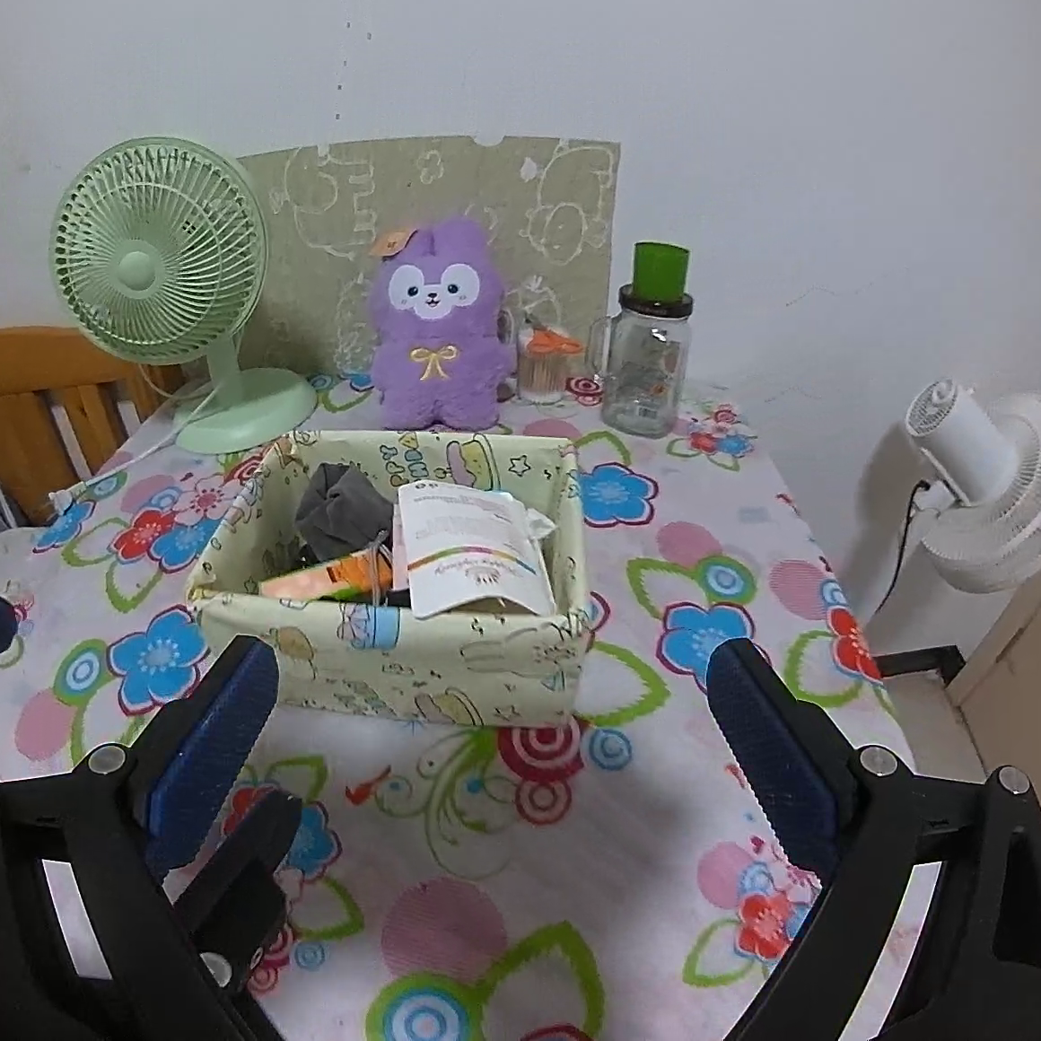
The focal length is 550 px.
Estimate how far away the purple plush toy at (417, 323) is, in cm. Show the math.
Real size ≈ 12.4 cm
Endpoints: (374, 324), (497, 323)
Size in pixels = sqrt((497 - 374)^2 + (324 - 323)^2) = 123 px
Distance = focal length * real size / size in pixels = 550 * 12.4 / 123 = 55.4 cm
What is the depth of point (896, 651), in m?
1.014
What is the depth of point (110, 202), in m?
0.333
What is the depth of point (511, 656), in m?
0.242
